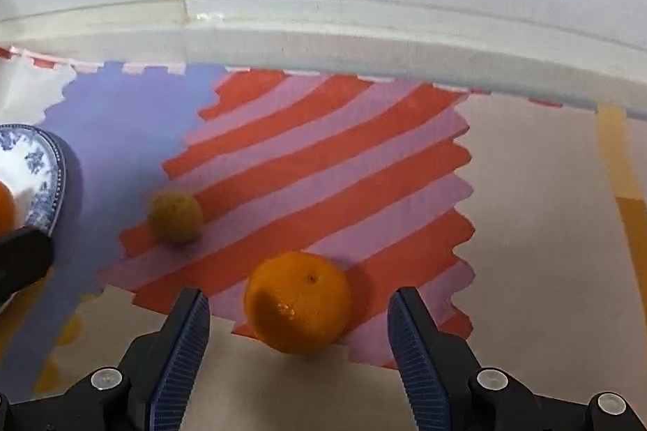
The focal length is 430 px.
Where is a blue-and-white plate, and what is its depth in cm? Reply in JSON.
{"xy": [19, 155], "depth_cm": 27.0}
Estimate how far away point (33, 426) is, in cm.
6.2
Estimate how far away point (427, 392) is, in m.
0.08
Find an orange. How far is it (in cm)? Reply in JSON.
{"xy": [298, 297], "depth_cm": 15.5}
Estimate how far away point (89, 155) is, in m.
0.27
